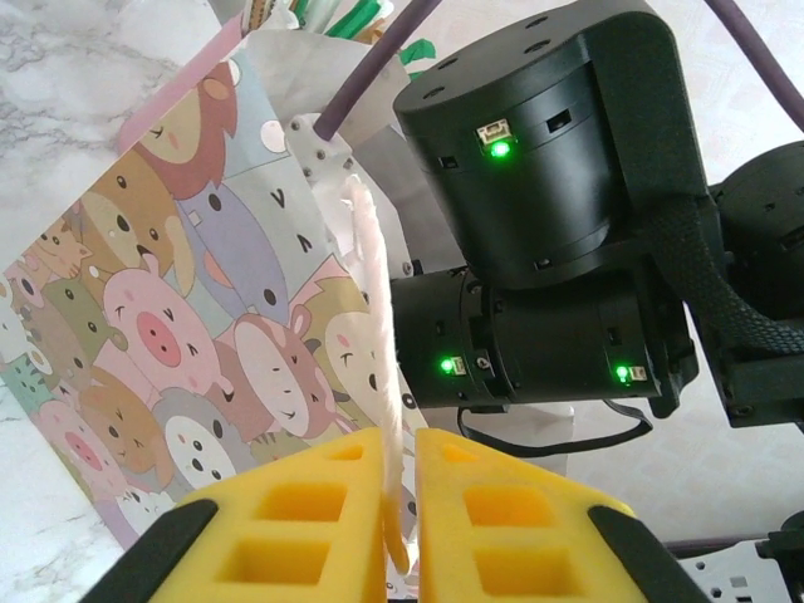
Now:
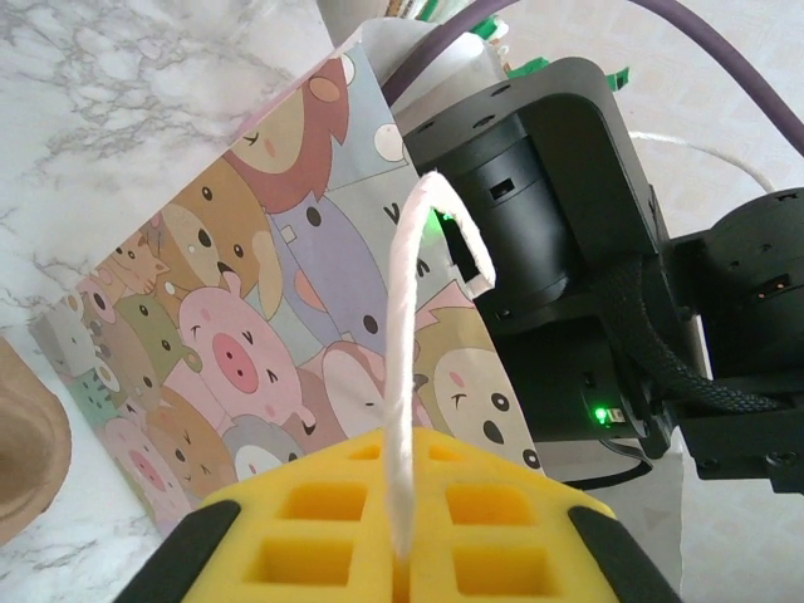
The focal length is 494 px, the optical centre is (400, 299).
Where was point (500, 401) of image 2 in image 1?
moved
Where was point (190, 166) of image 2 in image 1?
[64, 177]
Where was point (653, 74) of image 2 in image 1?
hidden
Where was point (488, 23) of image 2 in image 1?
[370, 2]
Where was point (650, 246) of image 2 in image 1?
moved
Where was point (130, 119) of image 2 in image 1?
out of view
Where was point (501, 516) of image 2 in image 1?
on the gripper
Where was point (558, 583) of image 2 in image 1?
on the gripper
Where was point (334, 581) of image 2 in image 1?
on the gripper
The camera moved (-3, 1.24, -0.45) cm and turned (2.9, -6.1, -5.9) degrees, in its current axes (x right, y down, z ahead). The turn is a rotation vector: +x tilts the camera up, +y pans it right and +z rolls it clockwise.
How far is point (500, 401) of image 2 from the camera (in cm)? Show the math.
Same point in image 1: it moved, so can't triangulate
Depth ≈ 12.6 cm
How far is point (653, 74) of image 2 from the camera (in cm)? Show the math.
Same point in image 1: hidden, so can't triangulate
Depth ≈ 51.3 cm
